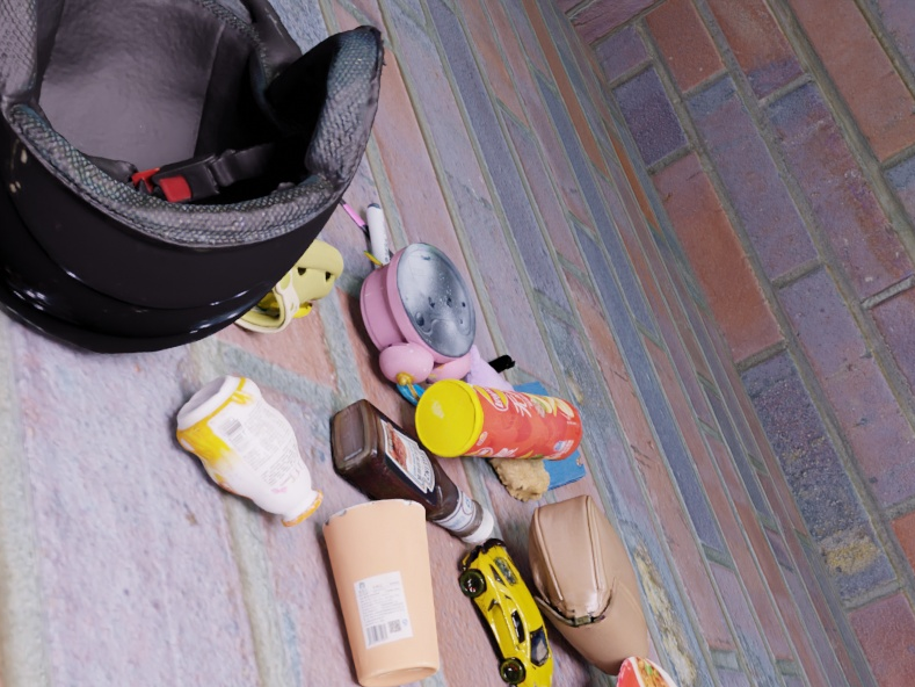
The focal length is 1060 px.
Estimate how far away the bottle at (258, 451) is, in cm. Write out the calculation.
Opposite edges: (199, 389), (309, 516)
True span across the line of sight ≈ 11.4 cm
Apparent span = √((309 - 199)² + (516 - 389)²) = 168 px
Distance = focal length · true span / apparent span = 1060 · 11.4 / 168 = 71.9 cm
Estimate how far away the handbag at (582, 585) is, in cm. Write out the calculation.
Opposite edges: (564, 499), (611, 675)
True span across the line of sight ≈ 18.5 cm
Apparent span = √((611 - 564)² + (675 - 499)²) = 182 px
Distance = focal length · true span / apparent span = 1060 · 18.5 / 182 = 107.7 cm
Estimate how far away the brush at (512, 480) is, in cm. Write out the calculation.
Opposite edges: (396, 388), (549, 485)
True span across the line of sight ≈ 19.0 cm
Apparent span = √((549 - 396)² + (485 - 388)²) = 181 px
Distance = focal length · true span / apparent span = 1060 · 19.0 / 181 = 111.3 cm
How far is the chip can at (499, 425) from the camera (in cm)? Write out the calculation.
Opposite edges: (414, 417), (582, 421)
True span across the line of sight ≈ 16.6 cm
Apparent span = √((582 - 414)² + (421 - 417)²) = 168 px
Distance = focal length · true span / apparent span = 1060 · 16.6 / 168 = 104.7 cm
